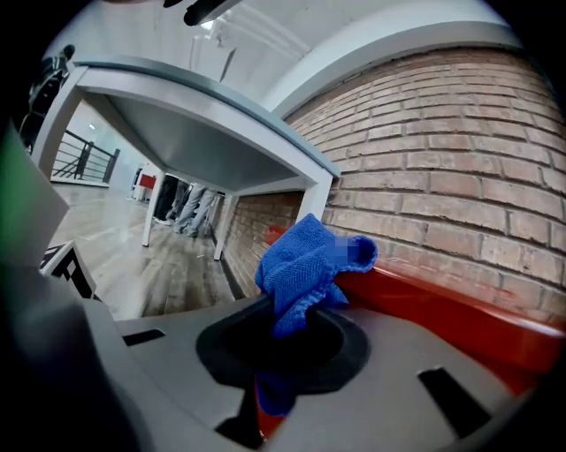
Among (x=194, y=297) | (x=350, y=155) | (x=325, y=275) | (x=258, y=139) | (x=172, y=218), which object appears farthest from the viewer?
(x=172, y=218)

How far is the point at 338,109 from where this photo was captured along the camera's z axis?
19.30 inches

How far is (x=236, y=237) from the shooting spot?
3.391ft

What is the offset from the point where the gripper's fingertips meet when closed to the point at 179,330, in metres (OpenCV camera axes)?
(-0.042, -0.006, -0.065)

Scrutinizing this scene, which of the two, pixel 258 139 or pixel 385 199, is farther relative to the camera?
pixel 385 199

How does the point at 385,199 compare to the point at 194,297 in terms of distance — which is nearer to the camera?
the point at 385,199

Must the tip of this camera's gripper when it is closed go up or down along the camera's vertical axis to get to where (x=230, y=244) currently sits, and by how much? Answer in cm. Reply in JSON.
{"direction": "down", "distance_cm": 11.0}

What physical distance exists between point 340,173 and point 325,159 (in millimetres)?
96

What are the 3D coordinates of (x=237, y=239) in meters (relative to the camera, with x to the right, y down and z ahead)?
(-0.386, 0.103, 1.000)

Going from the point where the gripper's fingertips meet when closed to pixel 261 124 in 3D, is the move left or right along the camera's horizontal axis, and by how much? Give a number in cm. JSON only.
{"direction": "left", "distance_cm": 4.7}

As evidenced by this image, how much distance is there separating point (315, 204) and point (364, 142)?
0.272 m

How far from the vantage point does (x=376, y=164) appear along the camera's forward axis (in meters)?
0.312

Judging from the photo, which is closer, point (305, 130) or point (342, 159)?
point (342, 159)

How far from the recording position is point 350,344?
43 mm

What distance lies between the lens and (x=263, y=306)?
80 mm

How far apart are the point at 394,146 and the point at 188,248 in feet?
5.680

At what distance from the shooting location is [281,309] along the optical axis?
0.084 meters

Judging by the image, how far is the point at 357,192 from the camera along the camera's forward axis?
342 mm

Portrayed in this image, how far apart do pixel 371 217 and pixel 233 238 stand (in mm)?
1032

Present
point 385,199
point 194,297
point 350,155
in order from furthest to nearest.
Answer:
point 194,297 > point 350,155 > point 385,199

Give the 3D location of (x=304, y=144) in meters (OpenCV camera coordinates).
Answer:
(0.043, -0.200, 0.293)

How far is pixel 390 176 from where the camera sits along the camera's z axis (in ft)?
0.904

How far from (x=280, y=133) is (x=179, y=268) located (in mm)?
1098

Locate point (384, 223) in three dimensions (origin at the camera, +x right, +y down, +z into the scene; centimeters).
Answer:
(22.3, -0.6, 26.8)

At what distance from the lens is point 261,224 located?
74.1 cm

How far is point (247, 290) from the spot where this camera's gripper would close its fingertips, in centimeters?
69.1

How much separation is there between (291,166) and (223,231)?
48.21 inches
